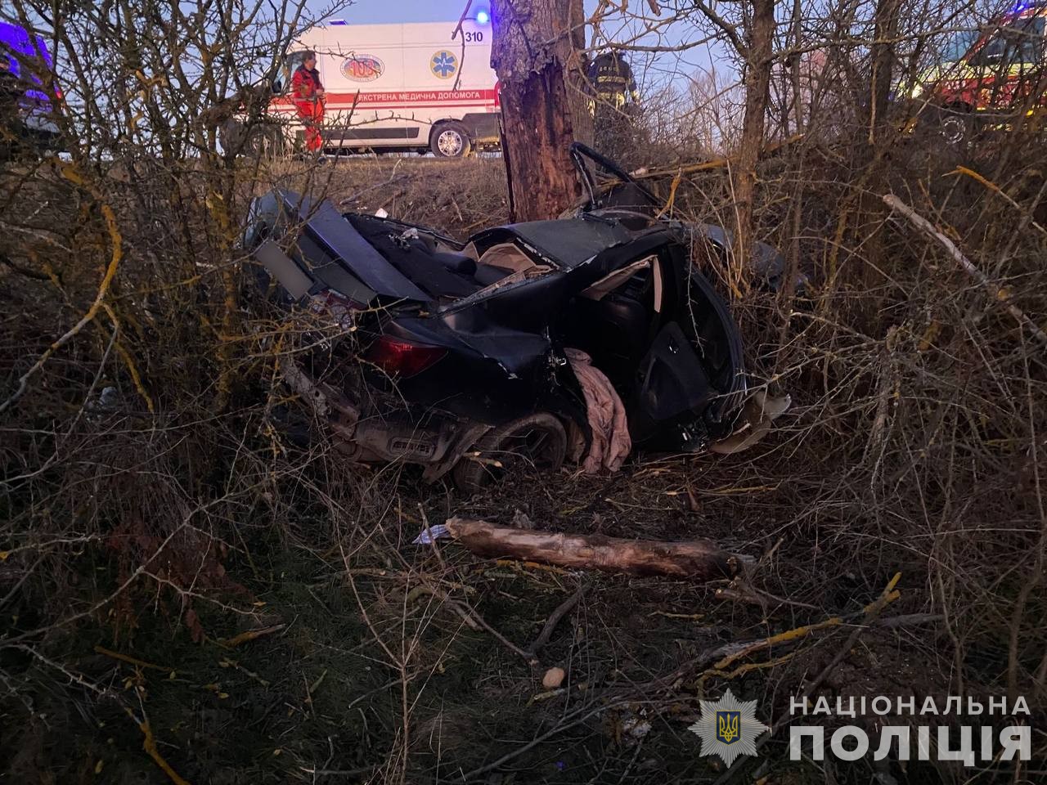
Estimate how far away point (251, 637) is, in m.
2.703
